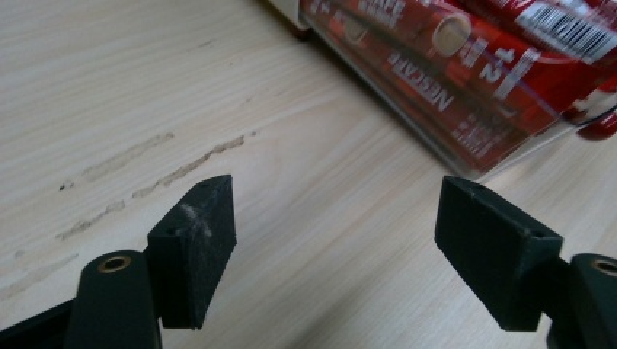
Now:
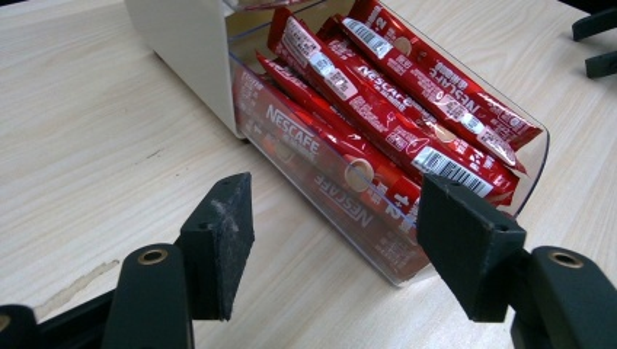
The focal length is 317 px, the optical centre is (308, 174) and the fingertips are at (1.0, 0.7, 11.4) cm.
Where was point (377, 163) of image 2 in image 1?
[476, 19]
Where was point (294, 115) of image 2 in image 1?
out of view
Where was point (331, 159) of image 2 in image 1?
[418, 18]
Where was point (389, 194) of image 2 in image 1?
[488, 50]
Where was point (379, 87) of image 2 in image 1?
out of view
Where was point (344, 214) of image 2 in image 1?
[418, 98]
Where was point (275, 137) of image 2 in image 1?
[347, 11]
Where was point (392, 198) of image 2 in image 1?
[491, 55]
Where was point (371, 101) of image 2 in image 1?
out of view
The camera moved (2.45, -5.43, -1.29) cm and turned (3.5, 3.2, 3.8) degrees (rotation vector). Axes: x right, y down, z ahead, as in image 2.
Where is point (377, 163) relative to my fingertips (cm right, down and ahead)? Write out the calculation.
In image 1: (476, 19)
Lens distortion: small
With the camera's turn undone = (476, 19) rotated by (-3.5, -3.2, -3.8) degrees = (440, 36)
Disparity in y = 36 - 163 = -127 px
Pixels from centre = 36 - 174 = -138 px
Depth = (focal length * move down - pixels from centre * move ahead) / disparity = (317 * (-5.43) - (-138) * (-1.29)) / (-127) = (-1721.31 - 178.02) / (-127) = -1899.33 / (-127) = 15.0 cm
Right of the camera = (x - centre x) * depth / focal length = (377 - 308) * 15.0 / 317 = 3.3 cm
Down from the camera = (y - centre y) * depth / focal length = (163 - 174) * 15.0 / 317 = -0.5 cm
Offset = (right, down, depth) - fingertips = (3.3, -0.5, 15.0) - (1.0, 0.7, 11.4) = (2.3, -1.2, 3.6) cm
Between the fingers? no
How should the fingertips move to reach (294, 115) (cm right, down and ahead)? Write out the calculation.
In image 1: out of view, so can't triangulate
Depth ~ 16.3 cm
Right of the camera = (x - centre x) * depth / focal length = (294 - 308) * 16.3 / 317 = -0.7 cm
Down from the camera = (y - centre y) * depth / focal length = (115 - 174) * 16.3 / 317 = -3.0 cm
Offset = (right, down, depth) - fingertips = (-0.7, -3.0, 16.3) - (1.0, 0.7, 11.4) = (-1.7, -3.7, 4.9) cm
Between the fingers? no
